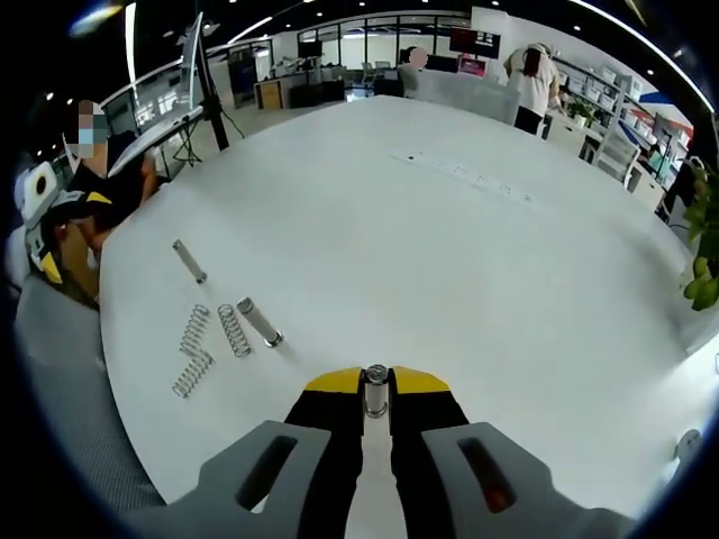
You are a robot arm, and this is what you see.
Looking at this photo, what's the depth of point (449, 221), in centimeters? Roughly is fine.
The estimated depth of point (449, 221) from the camera is 28 cm.
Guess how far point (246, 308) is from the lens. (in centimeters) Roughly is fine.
Seen from the camera, point (246, 308) lies at a depth of 14 cm.
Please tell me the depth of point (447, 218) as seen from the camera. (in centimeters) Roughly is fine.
The camera is separated from point (447, 218) by 28 cm.
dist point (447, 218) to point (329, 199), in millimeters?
distance from point (447, 218) to point (329, 199) is roughly 159 mm
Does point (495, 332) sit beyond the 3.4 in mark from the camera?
Yes.
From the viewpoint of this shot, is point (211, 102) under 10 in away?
No.
